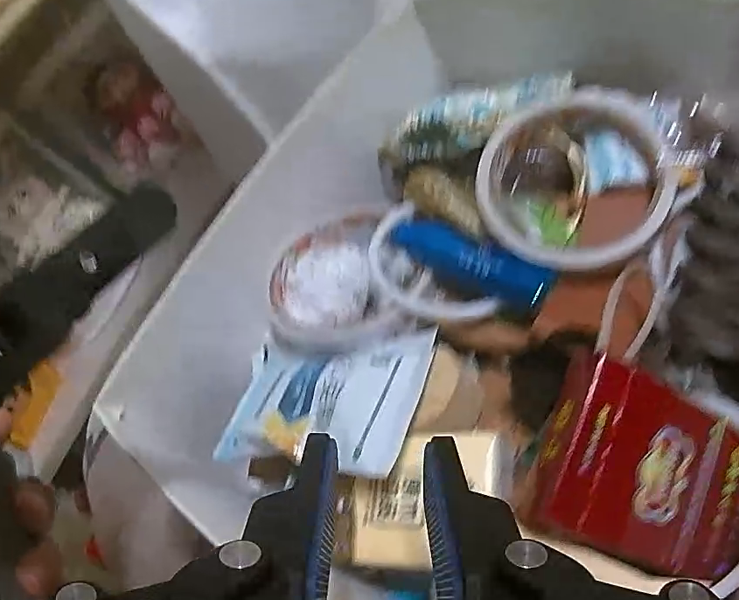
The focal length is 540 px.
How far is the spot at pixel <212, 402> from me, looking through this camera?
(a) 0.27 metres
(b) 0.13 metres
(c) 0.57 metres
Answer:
a
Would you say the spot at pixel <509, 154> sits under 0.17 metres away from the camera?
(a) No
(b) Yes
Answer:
a
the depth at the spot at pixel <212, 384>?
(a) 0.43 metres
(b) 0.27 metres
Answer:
b
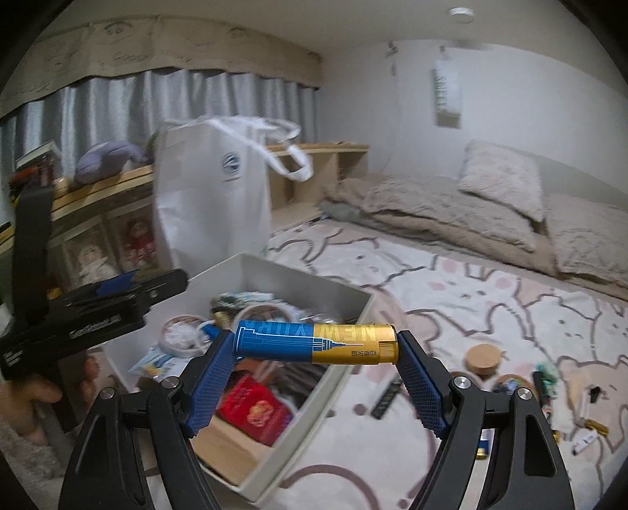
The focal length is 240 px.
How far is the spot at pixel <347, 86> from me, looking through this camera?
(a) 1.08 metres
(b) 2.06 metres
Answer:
a
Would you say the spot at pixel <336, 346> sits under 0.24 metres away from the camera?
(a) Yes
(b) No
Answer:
a
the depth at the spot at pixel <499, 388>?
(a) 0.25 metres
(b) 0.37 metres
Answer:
a
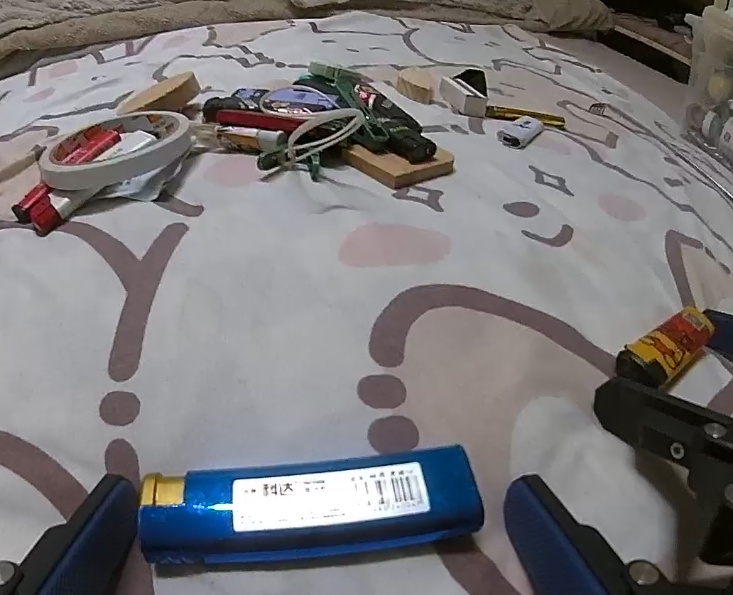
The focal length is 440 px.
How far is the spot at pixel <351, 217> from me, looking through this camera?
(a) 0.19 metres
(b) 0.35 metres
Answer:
a
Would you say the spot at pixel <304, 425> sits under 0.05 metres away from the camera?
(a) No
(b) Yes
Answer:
a
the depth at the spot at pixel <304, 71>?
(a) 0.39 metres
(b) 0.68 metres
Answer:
a
